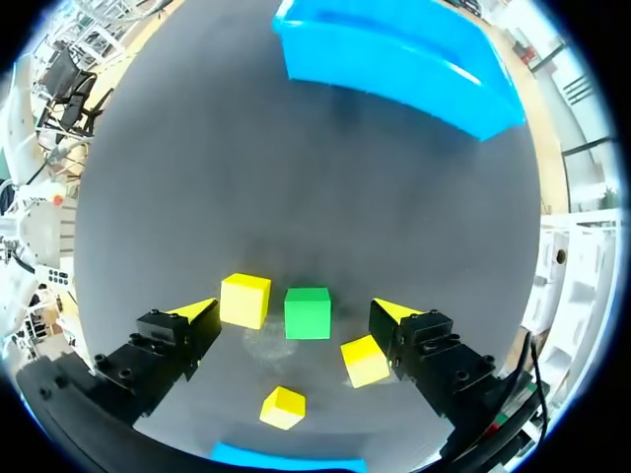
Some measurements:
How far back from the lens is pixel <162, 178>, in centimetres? 16.1
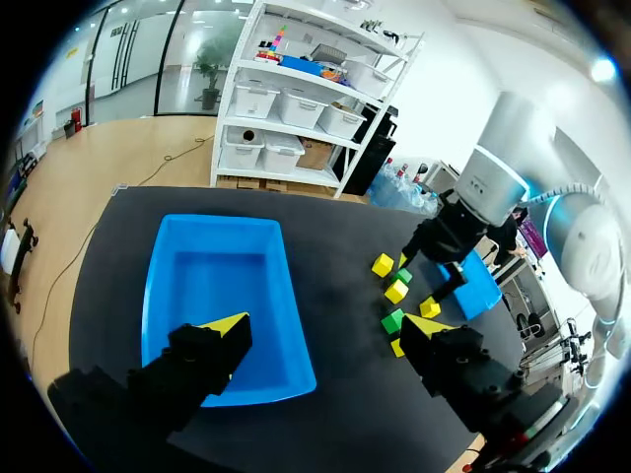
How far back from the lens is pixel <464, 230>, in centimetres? 24.7
